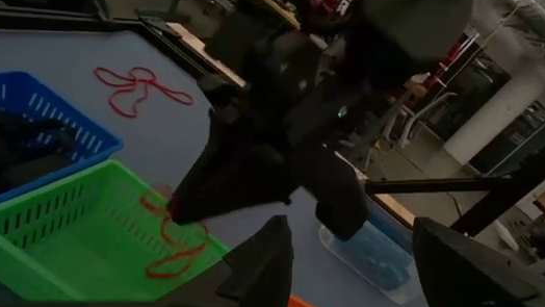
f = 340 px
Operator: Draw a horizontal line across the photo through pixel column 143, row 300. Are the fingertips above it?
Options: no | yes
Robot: yes
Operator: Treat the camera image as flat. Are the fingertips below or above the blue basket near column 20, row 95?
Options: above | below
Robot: below
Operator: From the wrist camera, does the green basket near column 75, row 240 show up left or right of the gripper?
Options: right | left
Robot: left
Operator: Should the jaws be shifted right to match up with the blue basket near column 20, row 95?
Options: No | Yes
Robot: No
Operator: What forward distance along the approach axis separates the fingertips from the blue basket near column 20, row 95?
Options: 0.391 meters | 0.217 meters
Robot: 0.217 meters
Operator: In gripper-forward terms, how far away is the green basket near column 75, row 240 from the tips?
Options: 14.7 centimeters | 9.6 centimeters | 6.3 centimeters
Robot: 14.7 centimeters
